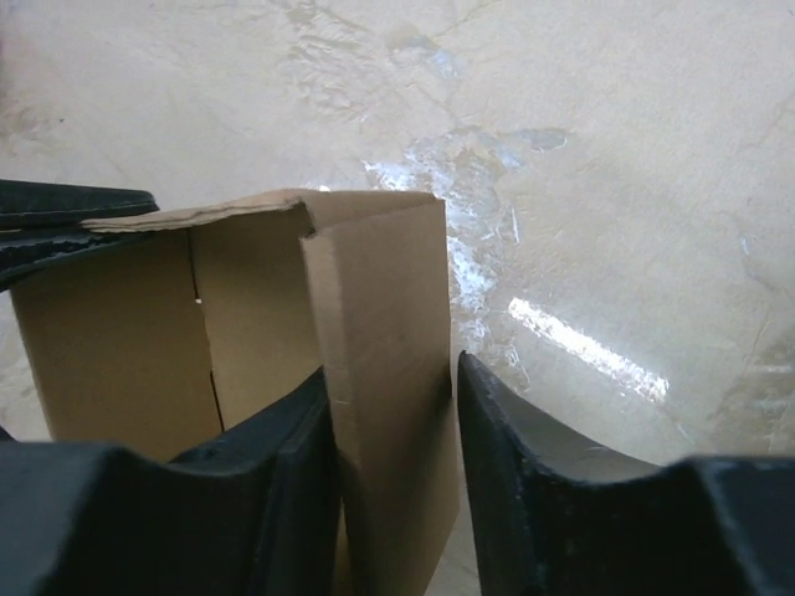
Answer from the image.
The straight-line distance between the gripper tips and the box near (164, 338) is 9.2 cm.
